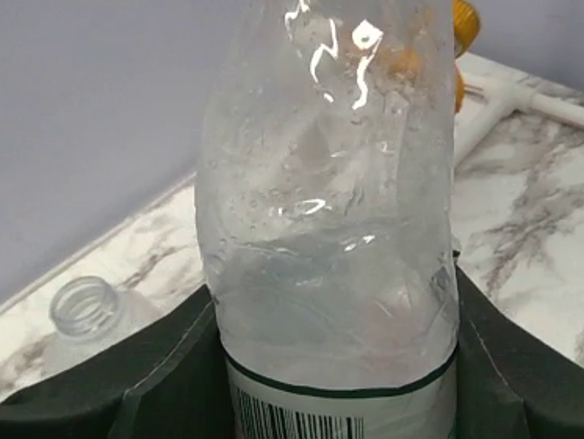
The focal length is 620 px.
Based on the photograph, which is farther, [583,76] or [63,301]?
[583,76]

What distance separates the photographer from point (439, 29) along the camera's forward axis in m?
0.092

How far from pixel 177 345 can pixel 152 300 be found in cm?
59.1

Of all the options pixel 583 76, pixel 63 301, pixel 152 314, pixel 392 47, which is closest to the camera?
pixel 392 47

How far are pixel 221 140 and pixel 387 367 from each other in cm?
4.4

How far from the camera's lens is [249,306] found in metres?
0.100

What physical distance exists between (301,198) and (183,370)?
0.031m

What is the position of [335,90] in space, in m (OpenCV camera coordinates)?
(0.007, -0.019, 0.091)

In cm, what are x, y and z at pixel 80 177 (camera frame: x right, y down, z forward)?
(-23.1, -4.6, 71.2)

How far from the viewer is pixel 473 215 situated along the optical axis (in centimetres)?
67.3

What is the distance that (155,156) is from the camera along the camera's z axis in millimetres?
768

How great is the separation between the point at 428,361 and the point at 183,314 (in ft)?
0.145

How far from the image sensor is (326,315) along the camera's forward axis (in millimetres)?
96

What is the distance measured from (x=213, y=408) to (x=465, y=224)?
593 mm

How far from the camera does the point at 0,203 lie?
0.661 metres

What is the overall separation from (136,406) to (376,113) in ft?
0.168

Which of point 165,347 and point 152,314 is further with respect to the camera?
point 152,314

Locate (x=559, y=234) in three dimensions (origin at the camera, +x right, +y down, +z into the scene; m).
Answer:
(0.289, 0.017, 0.633)

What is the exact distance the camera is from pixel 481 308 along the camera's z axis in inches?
4.32

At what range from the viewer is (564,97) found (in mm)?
790

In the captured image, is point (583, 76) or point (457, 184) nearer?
point (457, 184)

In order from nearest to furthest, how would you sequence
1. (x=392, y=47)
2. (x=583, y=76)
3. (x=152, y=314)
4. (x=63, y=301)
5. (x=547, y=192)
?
(x=392, y=47) < (x=63, y=301) < (x=152, y=314) < (x=547, y=192) < (x=583, y=76)

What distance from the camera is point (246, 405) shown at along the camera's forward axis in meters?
0.107
